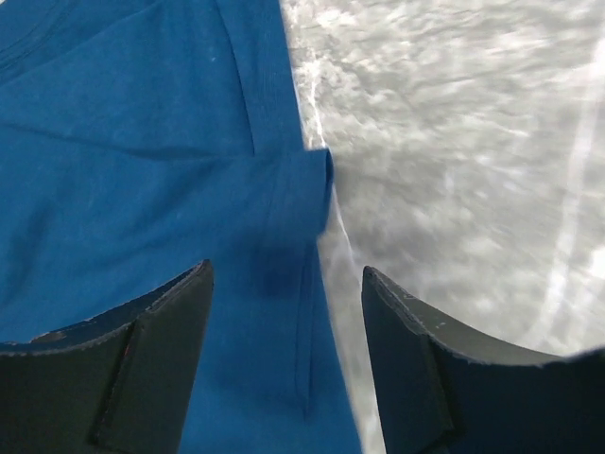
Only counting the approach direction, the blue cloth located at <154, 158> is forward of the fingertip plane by 6.4 cm.
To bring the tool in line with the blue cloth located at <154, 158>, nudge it left.
